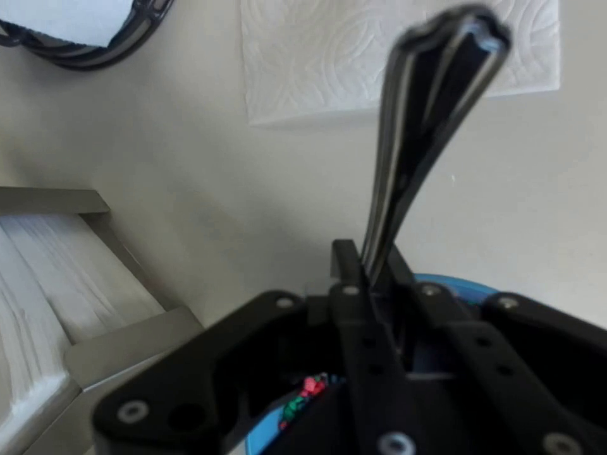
> the camera and point x=215, y=19 more than 18 cm apart?
yes
> Find the distance between point x=148, y=78 and the camera. Report lengths in cm.
32.4 cm
> distance from camera to point x=272, y=152 (cm)?
29.7 cm
